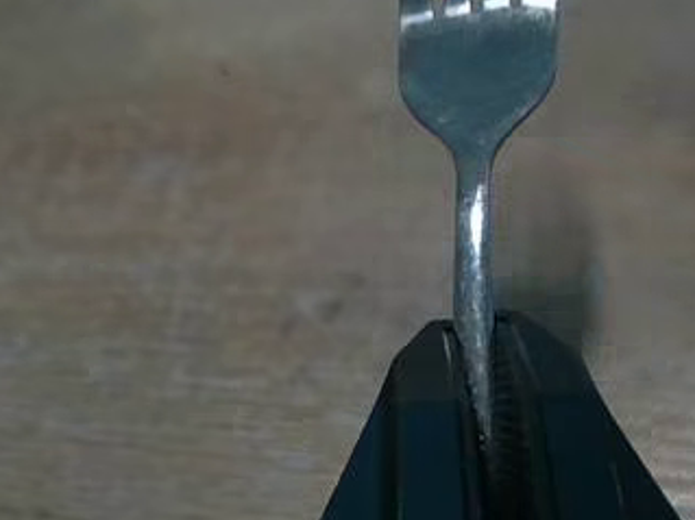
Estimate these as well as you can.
| farther from lens, pixel (177, 436) or the fork @ (473, 44) | pixel (177, 436) |
| point-to-point distance the fork @ (473, 44)–pixel (504, 405) | 0.053 metres |
| viewer distance to pixel (678, 362) | 0.161 metres |
| d(pixel (162, 53), pixel (545, 340)) | 0.194 metres |
| pixel (504, 405) camera depth | 0.091 metres |
